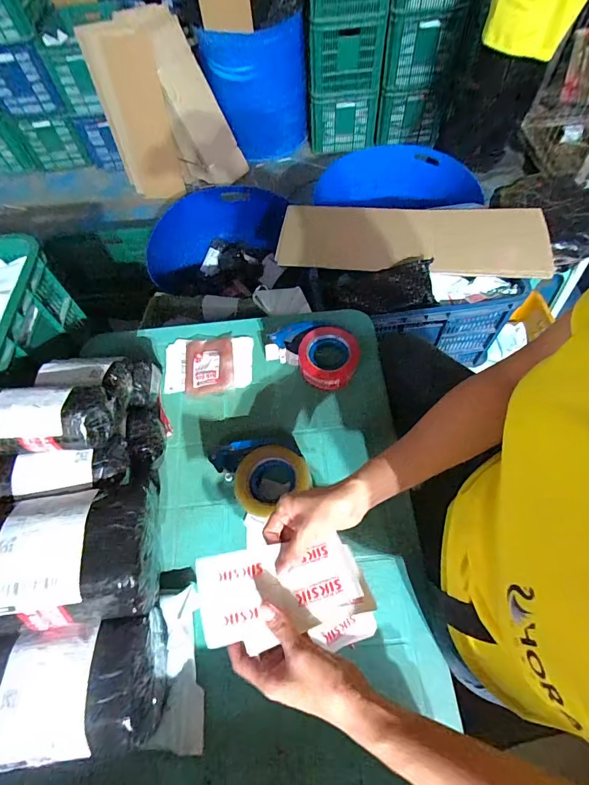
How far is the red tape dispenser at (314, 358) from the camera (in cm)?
74.8
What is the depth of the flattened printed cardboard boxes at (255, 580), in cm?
43.5
